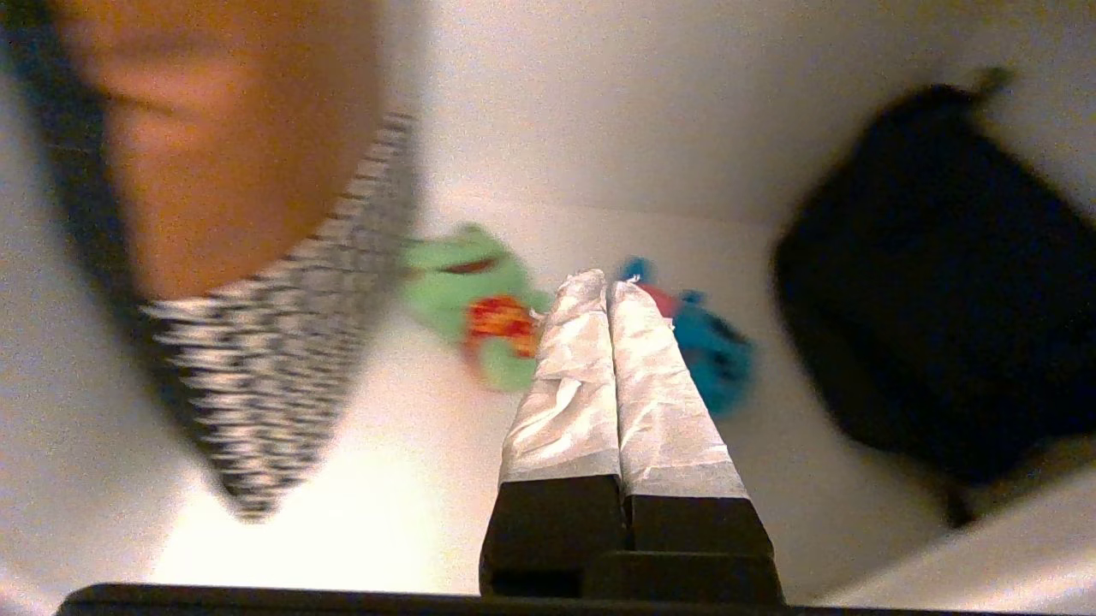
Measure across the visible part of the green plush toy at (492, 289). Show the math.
Physical size: about 11.0 cm
Edge pixels: (445, 340), (519, 261)
Apparent size = sqrt((519 - 445)^2 + (340 - 261)^2) = 108 px
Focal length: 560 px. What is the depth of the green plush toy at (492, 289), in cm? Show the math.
Depth = focal length * physical size / apparent size = 560 * 11.0 / 108 = 57.0 cm
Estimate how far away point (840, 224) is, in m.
0.66
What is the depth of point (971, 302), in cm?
52.2
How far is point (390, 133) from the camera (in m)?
0.44
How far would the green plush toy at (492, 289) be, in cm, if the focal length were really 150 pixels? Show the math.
Depth = focal length * physical size / apparent size = 150 * 11.0 / 108 = 15.3 cm
